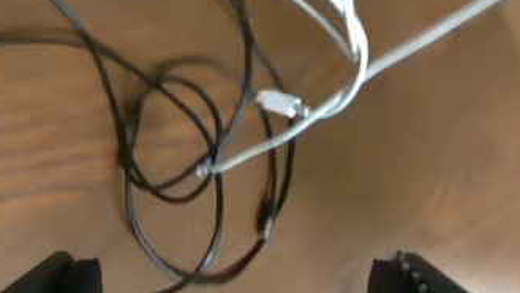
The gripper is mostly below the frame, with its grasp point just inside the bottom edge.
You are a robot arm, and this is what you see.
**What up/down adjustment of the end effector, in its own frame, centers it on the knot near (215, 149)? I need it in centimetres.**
Move 16.7 centimetres down.

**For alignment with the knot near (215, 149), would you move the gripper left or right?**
Left, judging by the image.

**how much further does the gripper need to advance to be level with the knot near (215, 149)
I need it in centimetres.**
Close to 32.0 centimetres.

